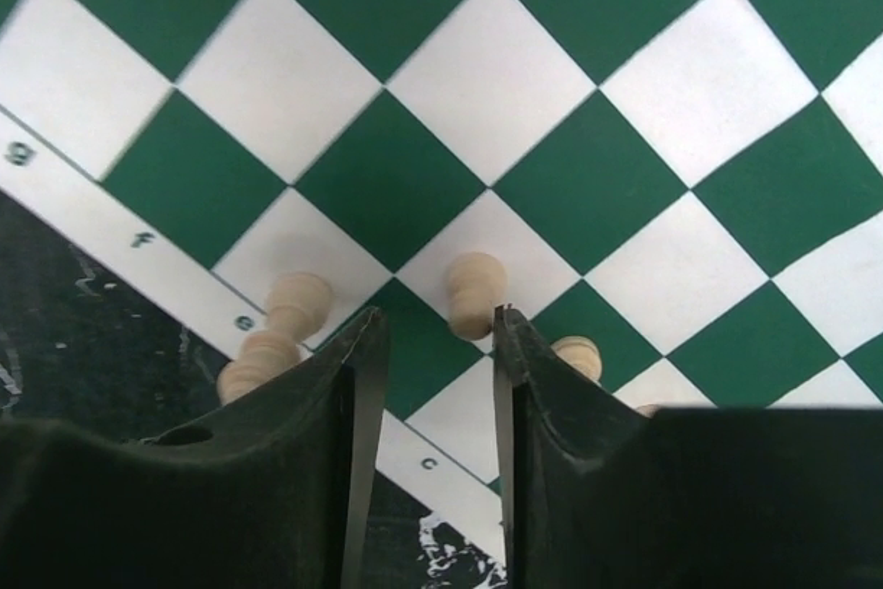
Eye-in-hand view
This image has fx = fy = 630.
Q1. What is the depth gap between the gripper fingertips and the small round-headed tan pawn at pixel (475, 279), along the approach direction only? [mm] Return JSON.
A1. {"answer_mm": 19}

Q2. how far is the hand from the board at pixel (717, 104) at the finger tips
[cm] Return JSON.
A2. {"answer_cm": 8.7}

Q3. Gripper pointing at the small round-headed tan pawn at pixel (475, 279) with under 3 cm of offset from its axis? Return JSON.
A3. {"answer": true}

